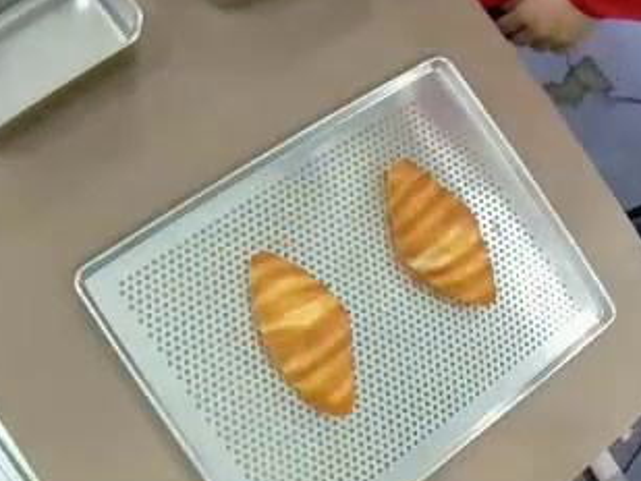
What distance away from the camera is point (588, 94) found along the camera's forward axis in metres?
1.875

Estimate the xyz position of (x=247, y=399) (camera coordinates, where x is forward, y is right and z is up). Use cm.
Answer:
(60.3, -5.9, -12.9)

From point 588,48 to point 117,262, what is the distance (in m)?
1.671

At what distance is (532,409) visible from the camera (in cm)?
66.0

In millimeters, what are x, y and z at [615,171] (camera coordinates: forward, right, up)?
(1841, 758, 192)

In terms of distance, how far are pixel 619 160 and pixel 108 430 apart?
5.357 ft

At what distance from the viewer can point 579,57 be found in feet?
6.232

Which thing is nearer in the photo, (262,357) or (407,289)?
(262,357)

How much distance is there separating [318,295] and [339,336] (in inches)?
1.44

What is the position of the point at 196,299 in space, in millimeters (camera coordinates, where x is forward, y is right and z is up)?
(613, -102, -48)

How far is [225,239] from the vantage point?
63.1 centimetres

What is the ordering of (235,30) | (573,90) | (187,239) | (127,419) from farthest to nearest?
1. (573,90)
2. (235,30)
3. (187,239)
4. (127,419)

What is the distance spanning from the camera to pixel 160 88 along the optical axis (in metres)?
0.650

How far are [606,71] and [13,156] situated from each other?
1710 millimetres

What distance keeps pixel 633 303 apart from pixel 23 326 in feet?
1.888

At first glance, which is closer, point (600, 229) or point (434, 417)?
point (434, 417)

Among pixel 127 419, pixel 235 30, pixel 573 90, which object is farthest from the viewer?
pixel 573 90

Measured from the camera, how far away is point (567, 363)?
679mm

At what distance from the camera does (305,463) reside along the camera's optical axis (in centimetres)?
60.1

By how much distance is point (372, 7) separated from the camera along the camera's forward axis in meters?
0.720

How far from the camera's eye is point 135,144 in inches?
24.95

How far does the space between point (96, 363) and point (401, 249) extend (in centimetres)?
27.5

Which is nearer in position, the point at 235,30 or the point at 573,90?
the point at 235,30
